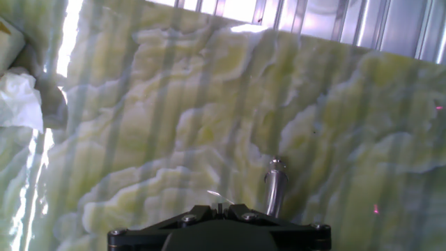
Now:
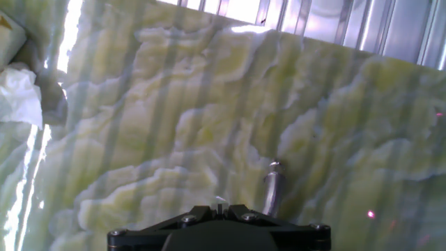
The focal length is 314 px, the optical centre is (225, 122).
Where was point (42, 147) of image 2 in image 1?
[44, 151]
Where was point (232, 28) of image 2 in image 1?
[230, 28]
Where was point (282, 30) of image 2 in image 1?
[279, 28]
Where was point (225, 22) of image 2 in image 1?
[222, 22]
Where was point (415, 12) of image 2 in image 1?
[411, 7]
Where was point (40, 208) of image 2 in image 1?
[44, 212]
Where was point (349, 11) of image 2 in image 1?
[345, 8]
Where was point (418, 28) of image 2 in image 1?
[414, 23]
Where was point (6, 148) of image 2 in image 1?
[8, 153]
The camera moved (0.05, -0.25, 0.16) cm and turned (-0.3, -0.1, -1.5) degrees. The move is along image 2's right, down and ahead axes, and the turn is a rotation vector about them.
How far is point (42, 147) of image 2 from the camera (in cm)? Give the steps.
Same point in image 1: (44, 151)
Lens distortion: small
Without the rotation = (44, 151) rotated by (0.3, 0.1, 1.5) degrees = (44, 145)
Parallax in x = 44 - 42 = 2 px, too small to triangulate
Depth by eye ≈ 33.5 cm
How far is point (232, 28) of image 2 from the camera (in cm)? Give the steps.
Same point in image 1: (230, 28)
Lens distortion: small
Without the rotation = (230, 28) rotated by (0.3, 0.1, 1.5) degrees = (233, 26)
Parallax in y = 26 - 28 = -2 px, too small to triangulate
Depth by eye ≈ 31.7 cm
